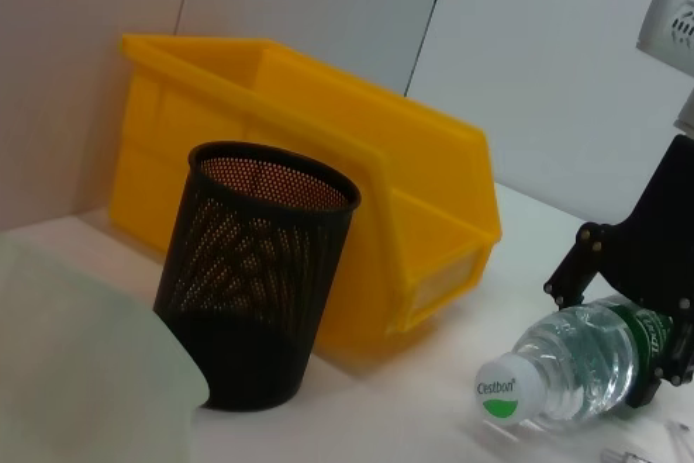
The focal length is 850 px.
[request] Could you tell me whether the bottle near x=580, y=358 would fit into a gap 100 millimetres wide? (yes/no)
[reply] yes
